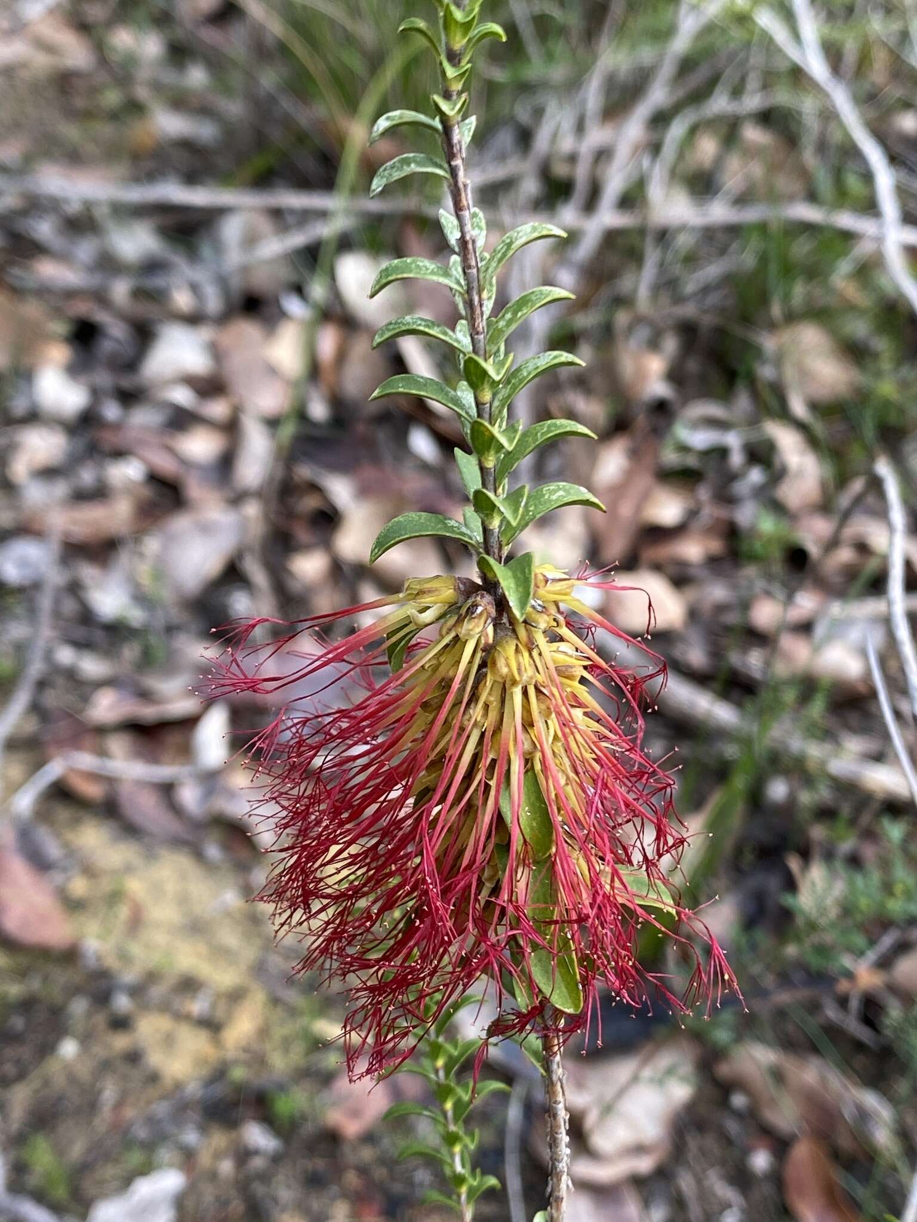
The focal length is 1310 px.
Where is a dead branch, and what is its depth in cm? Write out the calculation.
Location: (97, 769)
Opposite edges: (14, 793), (212, 769)
Apparent size = sqrt((212 - 14)^2 + (793 - 769)^2) = 199 px
Physical size ≈ 5.6 cm
Depth = focal length * physical size / apparent size = 1310 * 5.6 / 199 = 36.9 cm
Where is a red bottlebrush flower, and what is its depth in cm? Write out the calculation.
Location: (468, 812)
Opposite edges: (347, 611), (593, 1018)
Apparent size = sqrt((593 - 347)^2 + (1018 - 611)^2) = 476 px
Physical size ≈ 6.9 cm
Depth = focal length * physical size / apparent size = 1310 * 6.9 / 476 = 19.0 cm
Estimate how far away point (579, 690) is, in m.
0.189
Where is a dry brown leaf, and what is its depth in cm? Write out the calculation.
Location: (808, 1098)
Opposite edges: (722, 1058), (894, 1138)
Apparent size = sqrt((894 - 722)^2 + (1138 - 1058)^2) = 190 px
Physical size ≈ 4.6 cm
Depth = focal length * physical size / apparent size = 1310 * 4.6 / 190 = 31.7 cm
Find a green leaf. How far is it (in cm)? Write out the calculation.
Location: (556, 949)
Opposite edges: (539, 863), (566, 1013)
Apparent size = sqrt((566 - 539)^2 + (1013 - 863)^2) = 152 px
Physical size ≈ 2.1 cm
Depth = focal length * physical size / apparent size = 1310 * 2.1 / 152 = 18.1 cm
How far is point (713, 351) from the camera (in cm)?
47.9
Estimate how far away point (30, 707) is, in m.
0.382
